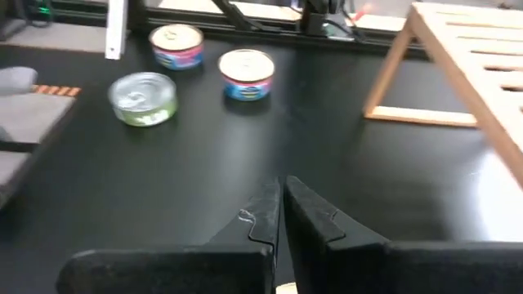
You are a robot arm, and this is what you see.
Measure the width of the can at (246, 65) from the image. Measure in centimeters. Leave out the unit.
7.4
